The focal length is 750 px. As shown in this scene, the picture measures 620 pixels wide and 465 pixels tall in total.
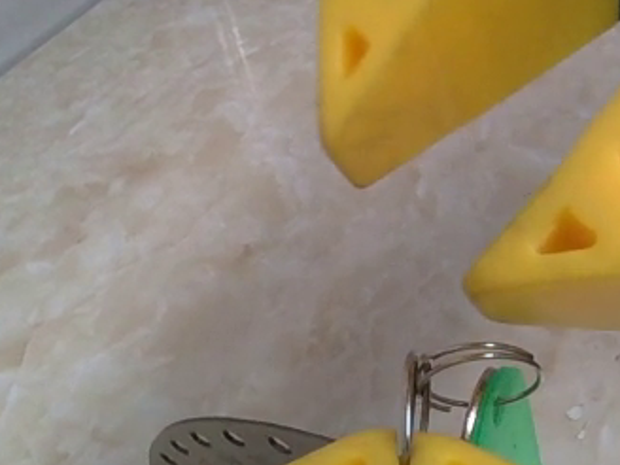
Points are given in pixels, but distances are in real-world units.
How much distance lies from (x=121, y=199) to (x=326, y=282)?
0.176 metres

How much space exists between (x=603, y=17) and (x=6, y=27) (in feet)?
2.366

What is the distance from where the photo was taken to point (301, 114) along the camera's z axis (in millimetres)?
558

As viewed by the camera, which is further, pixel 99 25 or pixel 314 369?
pixel 99 25

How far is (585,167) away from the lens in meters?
0.076

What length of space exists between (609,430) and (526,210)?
0.292 m

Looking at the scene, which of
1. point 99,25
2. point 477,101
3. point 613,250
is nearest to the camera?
point 613,250

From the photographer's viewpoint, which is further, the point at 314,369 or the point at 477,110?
the point at 314,369

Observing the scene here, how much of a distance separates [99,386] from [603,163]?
1.262 ft

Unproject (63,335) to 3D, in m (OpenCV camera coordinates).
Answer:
(-0.142, 0.059, 0.453)

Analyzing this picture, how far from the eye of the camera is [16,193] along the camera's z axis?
563 millimetres

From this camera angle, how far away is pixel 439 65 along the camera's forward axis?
3.95 inches

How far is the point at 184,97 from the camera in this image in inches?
23.93

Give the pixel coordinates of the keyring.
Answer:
[458,375]

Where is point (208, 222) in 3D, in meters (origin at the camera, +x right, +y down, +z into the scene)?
(-0.064, -0.007, 0.495)

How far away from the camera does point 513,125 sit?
0.497 m

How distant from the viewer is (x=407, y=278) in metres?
0.424

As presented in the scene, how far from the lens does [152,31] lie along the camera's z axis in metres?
0.700
